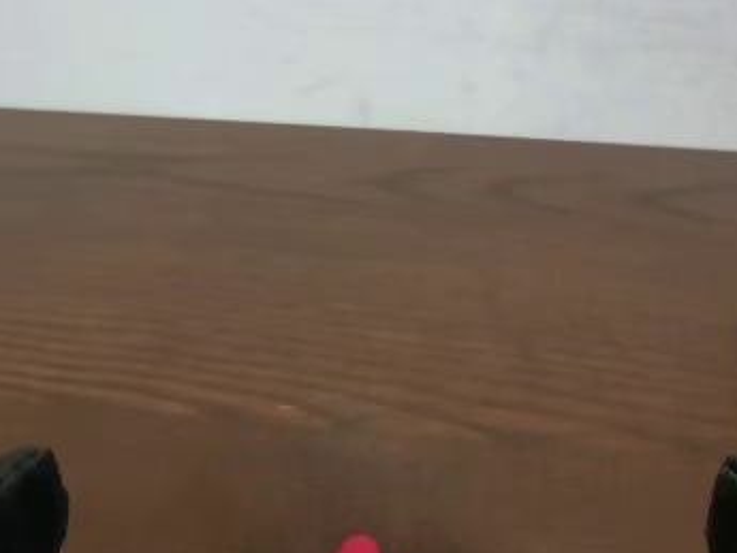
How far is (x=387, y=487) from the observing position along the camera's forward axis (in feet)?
1.000

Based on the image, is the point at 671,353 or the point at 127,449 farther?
the point at 671,353

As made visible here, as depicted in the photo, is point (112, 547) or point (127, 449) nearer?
point (112, 547)

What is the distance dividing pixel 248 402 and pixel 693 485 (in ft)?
0.682

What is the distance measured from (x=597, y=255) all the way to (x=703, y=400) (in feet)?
0.441

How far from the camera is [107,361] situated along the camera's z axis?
366mm

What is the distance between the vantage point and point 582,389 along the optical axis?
35.5 centimetres

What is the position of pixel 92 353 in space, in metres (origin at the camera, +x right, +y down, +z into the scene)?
(-0.146, 0.040, 0.372)

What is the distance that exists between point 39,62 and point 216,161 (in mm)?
206

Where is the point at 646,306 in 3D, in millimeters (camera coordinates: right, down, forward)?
(166, 18, 413)

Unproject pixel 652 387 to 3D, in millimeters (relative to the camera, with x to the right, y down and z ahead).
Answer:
(146, 57, 357)

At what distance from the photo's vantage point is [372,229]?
1.576 ft

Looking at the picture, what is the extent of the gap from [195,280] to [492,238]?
0.648 feet

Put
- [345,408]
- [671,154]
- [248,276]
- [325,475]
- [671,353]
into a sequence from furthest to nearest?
[671,154]
[248,276]
[671,353]
[345,408]
[325,475]

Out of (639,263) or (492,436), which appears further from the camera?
(639,263)

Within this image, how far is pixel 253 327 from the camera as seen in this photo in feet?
1.283

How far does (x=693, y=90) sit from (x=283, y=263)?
0.381 metres

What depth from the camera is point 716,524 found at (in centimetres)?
9.4

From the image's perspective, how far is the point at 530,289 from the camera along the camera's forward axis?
42.6 centimetres

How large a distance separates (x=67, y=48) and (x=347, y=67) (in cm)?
25.0

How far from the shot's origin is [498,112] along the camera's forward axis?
1.966 feet

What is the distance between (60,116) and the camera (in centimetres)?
63.7

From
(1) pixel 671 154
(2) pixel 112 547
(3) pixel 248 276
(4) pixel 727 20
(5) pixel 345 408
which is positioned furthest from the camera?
(1) pixel 671 154
